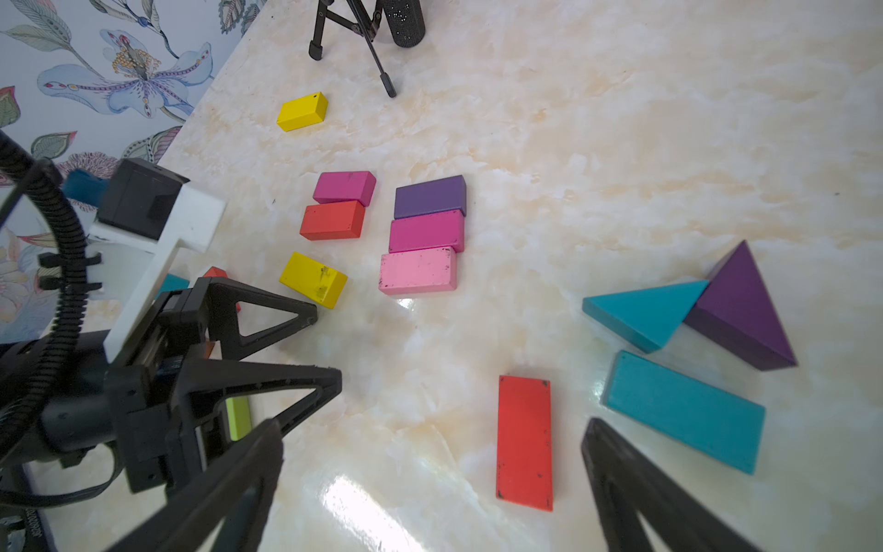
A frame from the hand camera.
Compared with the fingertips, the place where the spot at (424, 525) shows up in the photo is lower.
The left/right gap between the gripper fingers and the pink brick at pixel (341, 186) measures 89 mm left.
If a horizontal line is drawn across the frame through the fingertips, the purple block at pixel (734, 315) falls above it.
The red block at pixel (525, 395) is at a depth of 181 mm.
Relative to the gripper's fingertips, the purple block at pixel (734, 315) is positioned 145 mm right, 1 mm up and 61 mm forward.
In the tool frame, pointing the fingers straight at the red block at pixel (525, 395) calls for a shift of 54 mm right and 57 mm down.
